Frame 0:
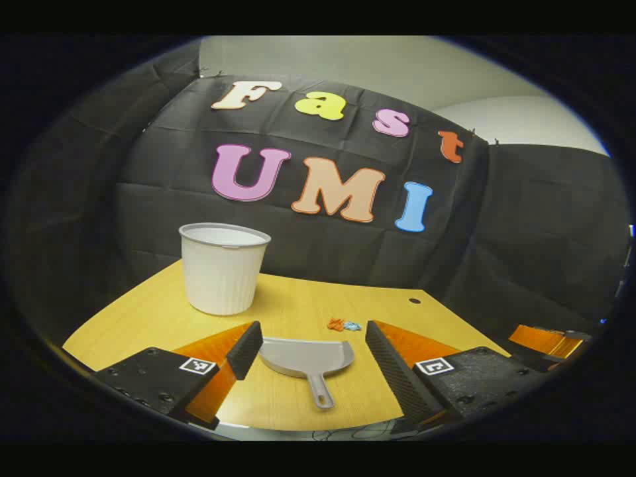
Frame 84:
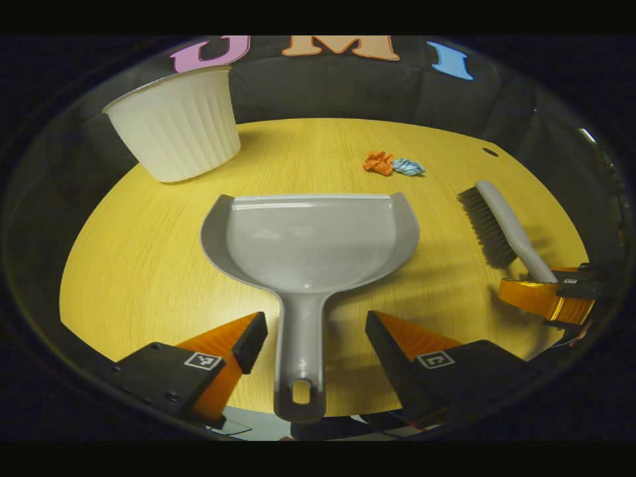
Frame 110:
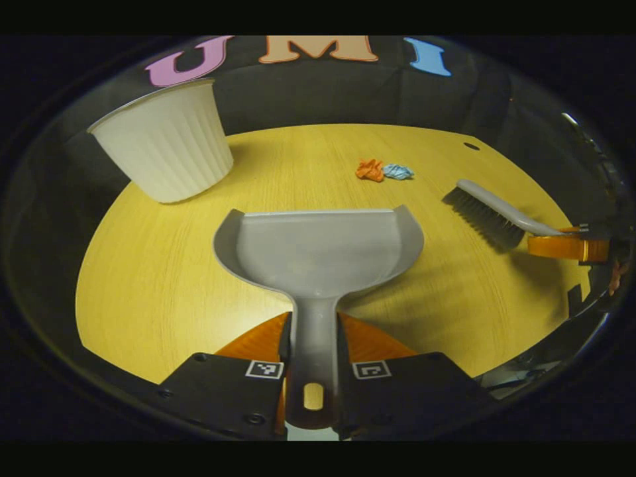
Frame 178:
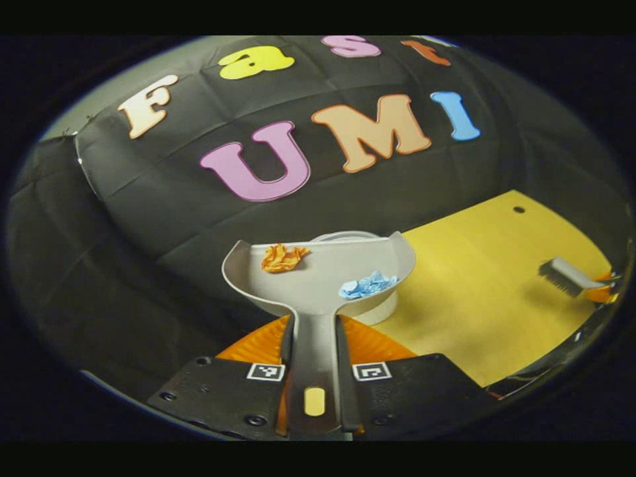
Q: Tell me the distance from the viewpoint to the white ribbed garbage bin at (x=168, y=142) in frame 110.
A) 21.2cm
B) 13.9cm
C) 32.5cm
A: A
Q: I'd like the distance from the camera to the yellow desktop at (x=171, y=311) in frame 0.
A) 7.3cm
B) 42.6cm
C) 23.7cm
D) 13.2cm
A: B
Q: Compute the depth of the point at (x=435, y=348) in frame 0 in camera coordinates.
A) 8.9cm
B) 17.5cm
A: A
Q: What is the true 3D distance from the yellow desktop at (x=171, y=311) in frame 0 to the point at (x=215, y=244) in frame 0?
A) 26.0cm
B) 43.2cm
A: A
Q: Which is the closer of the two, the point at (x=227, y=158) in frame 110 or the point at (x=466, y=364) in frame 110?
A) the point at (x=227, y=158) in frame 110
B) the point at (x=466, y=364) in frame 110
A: B
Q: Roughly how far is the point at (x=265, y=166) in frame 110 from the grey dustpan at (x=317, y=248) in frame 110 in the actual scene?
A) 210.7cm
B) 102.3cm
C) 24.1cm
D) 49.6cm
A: C
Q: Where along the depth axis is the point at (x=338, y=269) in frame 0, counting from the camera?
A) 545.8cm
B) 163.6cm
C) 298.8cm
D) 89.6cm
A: D
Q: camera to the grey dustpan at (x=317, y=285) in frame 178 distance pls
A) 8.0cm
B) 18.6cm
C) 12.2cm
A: B
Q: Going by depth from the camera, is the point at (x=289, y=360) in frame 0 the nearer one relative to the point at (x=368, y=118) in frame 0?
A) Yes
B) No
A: A
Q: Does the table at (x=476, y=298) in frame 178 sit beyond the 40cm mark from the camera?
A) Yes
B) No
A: B
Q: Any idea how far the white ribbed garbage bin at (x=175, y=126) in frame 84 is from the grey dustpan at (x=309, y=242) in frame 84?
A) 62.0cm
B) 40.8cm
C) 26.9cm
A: C
